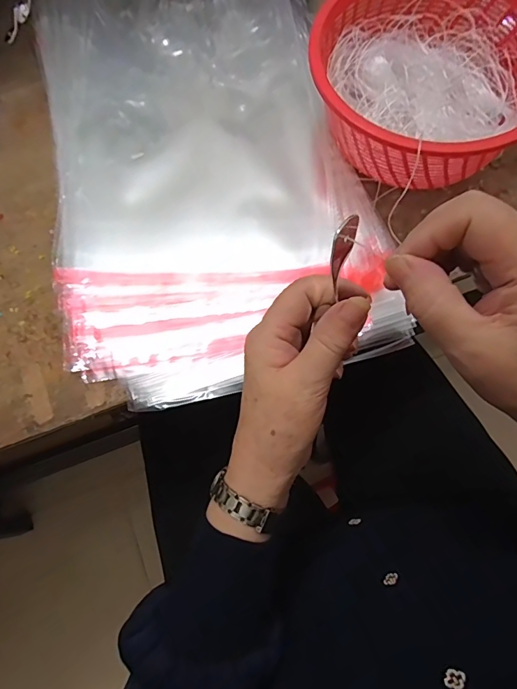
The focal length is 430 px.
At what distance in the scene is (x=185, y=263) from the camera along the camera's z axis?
0.350 meters

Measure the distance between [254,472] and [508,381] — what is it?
0.461ft

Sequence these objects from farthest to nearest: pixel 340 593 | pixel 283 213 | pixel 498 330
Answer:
pixel 283 213 → pixel 340 593 → pixel 498 330

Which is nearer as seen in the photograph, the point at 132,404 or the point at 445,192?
the point at 132,404

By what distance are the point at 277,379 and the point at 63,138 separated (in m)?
0.299

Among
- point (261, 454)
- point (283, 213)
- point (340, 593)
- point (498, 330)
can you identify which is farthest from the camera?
point (283, 213)

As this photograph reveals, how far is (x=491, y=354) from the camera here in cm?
19.5

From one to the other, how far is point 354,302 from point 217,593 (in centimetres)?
20.6

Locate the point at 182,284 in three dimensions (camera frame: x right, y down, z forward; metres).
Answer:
(-0.060, -0.046, 0.342)

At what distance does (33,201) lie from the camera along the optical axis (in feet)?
1.254

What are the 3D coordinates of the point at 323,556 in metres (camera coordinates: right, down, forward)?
(0.052, 0.169, 0.330)

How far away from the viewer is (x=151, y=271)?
0.346 metres

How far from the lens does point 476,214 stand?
185mm

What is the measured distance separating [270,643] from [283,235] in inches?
11.68

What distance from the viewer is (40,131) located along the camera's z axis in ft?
1.346

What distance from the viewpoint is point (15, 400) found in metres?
0.325

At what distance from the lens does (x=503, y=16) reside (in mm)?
353

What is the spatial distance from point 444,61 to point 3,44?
16.17 inches

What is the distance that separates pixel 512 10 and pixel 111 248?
0.365 meters

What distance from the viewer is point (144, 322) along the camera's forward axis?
324 mm

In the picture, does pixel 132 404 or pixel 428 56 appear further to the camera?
pixel 428 56

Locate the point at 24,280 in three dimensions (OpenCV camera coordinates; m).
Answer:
(-0.193, -0.052, 0.359)

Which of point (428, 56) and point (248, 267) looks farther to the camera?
point (428, 56)
